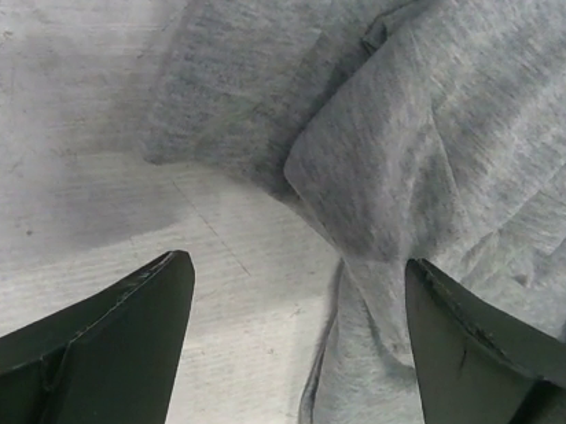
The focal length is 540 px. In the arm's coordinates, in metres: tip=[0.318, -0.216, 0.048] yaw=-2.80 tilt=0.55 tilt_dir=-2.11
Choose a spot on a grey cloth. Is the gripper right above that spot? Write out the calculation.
Grey cloth: pixel (487, 73)
Going straight down, the gripper lands at: (257, 212)
Offset right in the image ≈ 0.057 m
Offset up in the image ≈ 0.048 m
Image right, in the arm's axes = (cos(yaw), sin(yaw)) = (cos(-2.80), sin(-2.80)) = (-0.942, -0.335)
Image up, in the arm's axes = (-sin(yaw), cos(yaw)) = (0.335, -0.942)
Move = offset right * image right + offset up * image up = 0.057 * (-0.942, -0.335) + 0.048 * (0.335, -0.942) = (-0.038, -0.064) m
New position = tip + move = (0.318, -0.216) + (-0.038, -0.064) = (0.280, -0.280) m
Length of the move = sqrt((-0.038)^2 + (-0.064)^2) = 0.074 m
Lined up (within 0.02 m)? 0.074 >= 0.02, so no
